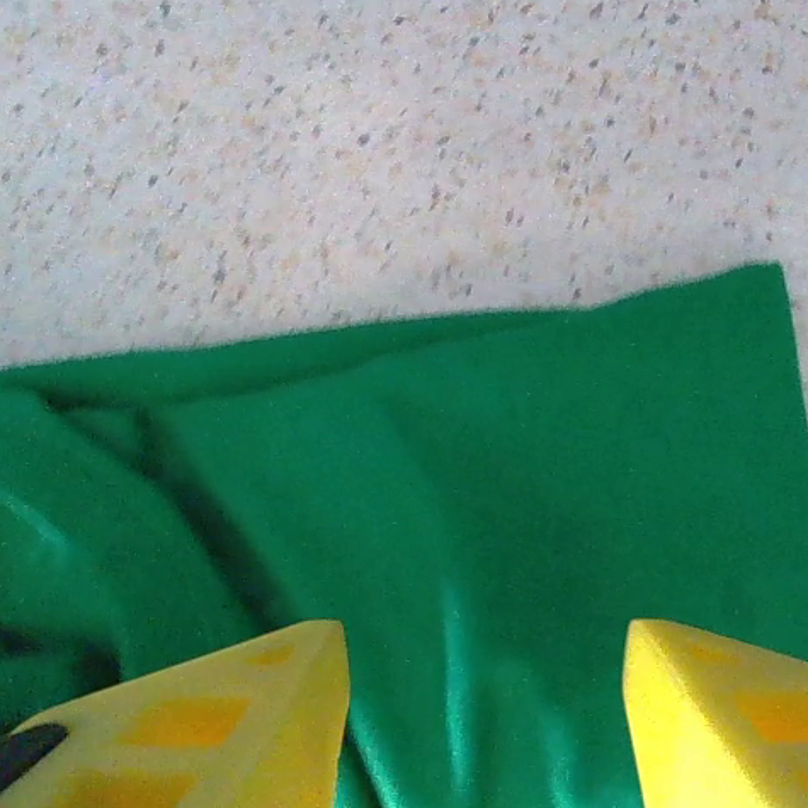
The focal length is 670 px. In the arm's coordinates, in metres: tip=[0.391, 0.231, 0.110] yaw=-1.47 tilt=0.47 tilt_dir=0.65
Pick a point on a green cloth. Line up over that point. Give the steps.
Green cloth: pixel (478, 489)
Going straight down, the gripper lands at: (555, 538)
Error right in the picture ≈ -0.019 m
Error up in the picture ≈ 0.010 m
Picture right, in the arm's axes = (cos(yaw), sin(yaw)) = (cos(-1.47), sin(-1.47)) = (0.101, -0.995)
Picture up, in the arm's axes = (-sin(yaw), cos(yaw)) = (0.995, 0.101)
Move = error right × picture right + error up × picture up = -0.019 × (0.101, -0.995) + 0.010 × (0.995, 0.101) = (0.008, 0.020) m
New position = tip + move = (0.391, 0.231) + (0.008, 0.020) = (0.399, 0.251) m
Length of the move = √(0.008² + 0.020²) = 0.022 m
Lined up before the move (within 0.02 m)? 0.022 ≥ 0.02, so no
